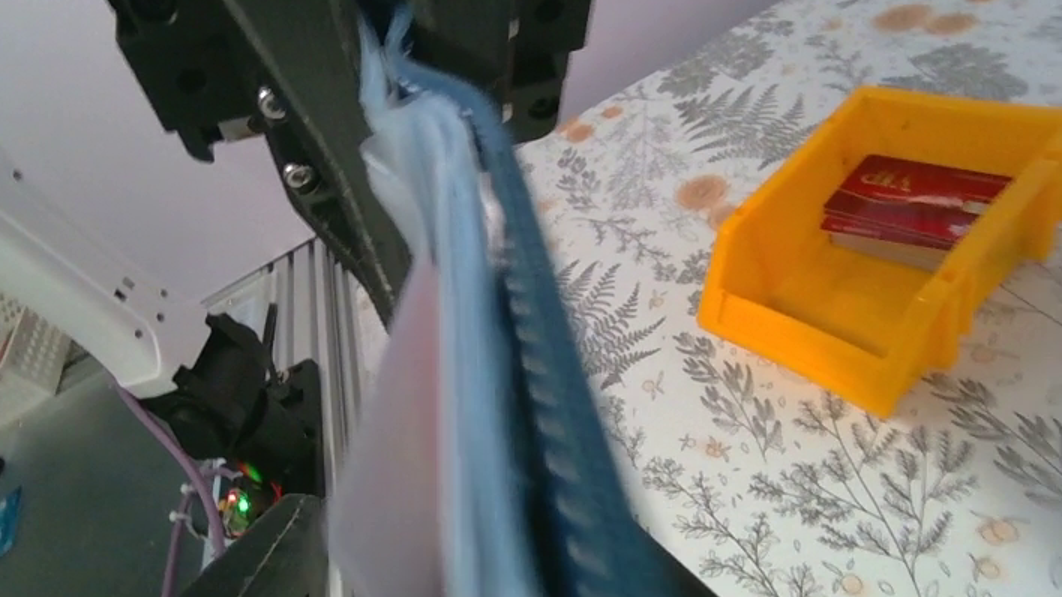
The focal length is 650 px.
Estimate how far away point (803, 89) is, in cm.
54.8
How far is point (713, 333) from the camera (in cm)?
40.7
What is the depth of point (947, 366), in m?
0.348
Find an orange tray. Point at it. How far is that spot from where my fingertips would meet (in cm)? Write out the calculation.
Where the fingertips would meet: at (450, 527), depth ≈ 9.5 cm
Orange tray: at (857, 318), depth ≈ 39.2 cm
Forward = object depth - fingertip depth = 39.2 - 9.5 = 29.7 cm
Right of the fingertips ≈ 25.6 cm
Down from the fingertips ≈ -2.1 cm
Straight-line distance = √(forward² + right² + down²) = √(29.7² + 25.6² + (-2.1)²) = 39.3 cm
